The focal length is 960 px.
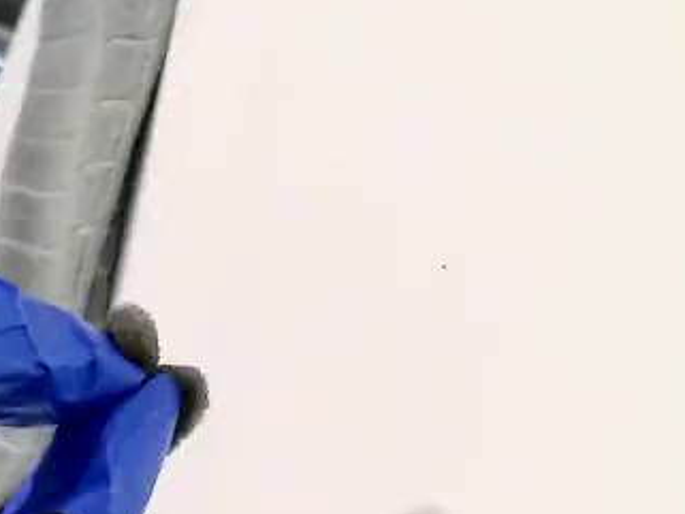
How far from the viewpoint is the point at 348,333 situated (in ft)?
0.62

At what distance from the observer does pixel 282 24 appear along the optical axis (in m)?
0.27

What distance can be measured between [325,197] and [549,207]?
0.235 ft

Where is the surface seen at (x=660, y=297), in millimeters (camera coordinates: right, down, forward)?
(41, 5, 130)

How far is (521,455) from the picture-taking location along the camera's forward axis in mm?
141

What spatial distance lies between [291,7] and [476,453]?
15.9 centimetres

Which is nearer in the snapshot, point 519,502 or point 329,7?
point 519,502

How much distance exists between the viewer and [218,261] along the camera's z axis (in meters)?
0.25

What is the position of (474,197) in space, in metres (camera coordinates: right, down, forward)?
(0.023, -0.010, 0.170)

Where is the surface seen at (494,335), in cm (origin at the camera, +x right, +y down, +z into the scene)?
(2.4, 1.2, 15.4)

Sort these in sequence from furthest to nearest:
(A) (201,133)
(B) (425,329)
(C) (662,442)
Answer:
(A) (201,133) > (B) (425,329) > (C) (662,442)

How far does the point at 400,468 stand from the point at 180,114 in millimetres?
189

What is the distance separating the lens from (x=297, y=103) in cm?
24.5

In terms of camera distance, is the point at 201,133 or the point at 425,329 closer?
the point at 425,329

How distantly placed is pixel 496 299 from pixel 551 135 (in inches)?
1.09

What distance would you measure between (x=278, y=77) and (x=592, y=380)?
0.491 ft

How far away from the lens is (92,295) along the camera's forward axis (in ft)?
1.06

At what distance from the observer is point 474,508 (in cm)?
14.5

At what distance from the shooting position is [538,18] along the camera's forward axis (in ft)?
0.56

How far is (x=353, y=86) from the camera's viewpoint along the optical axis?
0.22 m

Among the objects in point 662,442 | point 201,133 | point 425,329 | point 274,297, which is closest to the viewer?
point 662,442

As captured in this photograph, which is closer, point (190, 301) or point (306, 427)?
point (306, 427)

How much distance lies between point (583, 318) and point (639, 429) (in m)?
0.02
